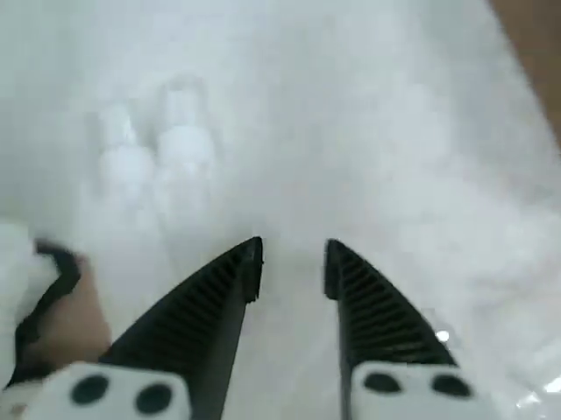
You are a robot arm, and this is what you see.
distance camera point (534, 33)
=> about 6.9 in
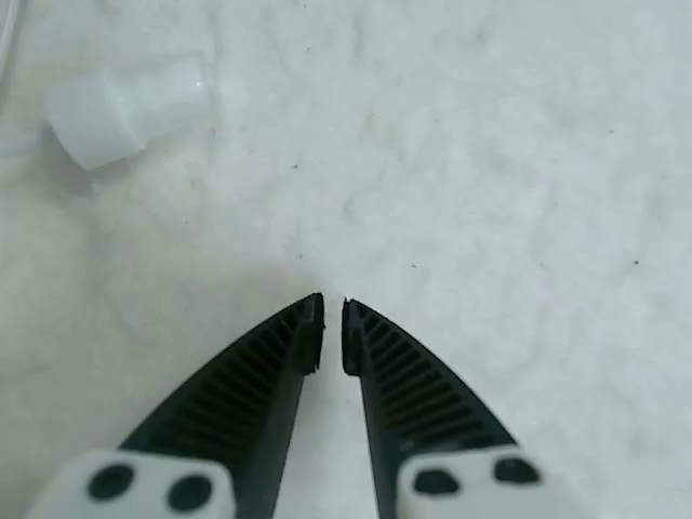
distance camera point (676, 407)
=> about 5.6 in
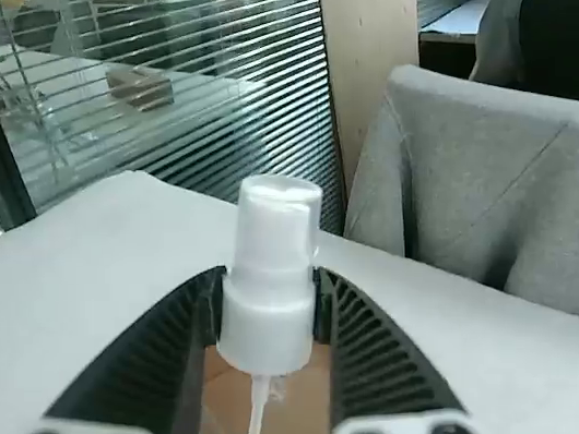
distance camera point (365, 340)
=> about 4.1 in
